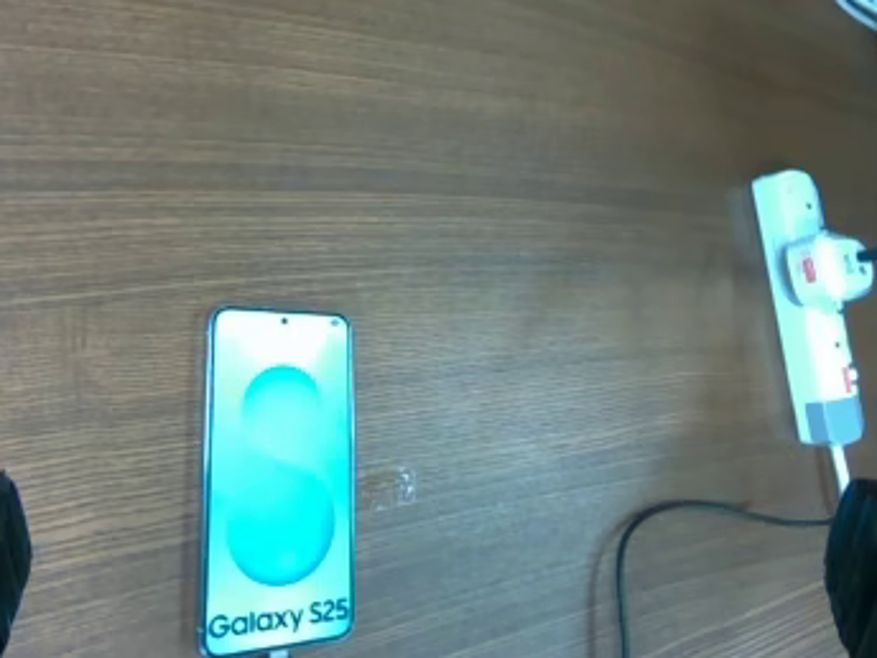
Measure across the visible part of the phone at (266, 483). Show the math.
Actual size ~ 6.8 cm
Edge pixels: (205, 483), (353, 483)
Size in the image = 353 - 205 = 148 px
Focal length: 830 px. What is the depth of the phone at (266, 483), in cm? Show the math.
Depth = focal length * actual size / size in the image = 830 * 6.8 / 148 = 38.1 cm
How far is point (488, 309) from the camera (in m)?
0.47
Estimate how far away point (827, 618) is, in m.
0.57
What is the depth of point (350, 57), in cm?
45.1
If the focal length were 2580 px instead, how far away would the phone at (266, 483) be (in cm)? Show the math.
Depth = focal length * actual size / size in the image = 2580 * 6.8 / 148 = 118.5 cm
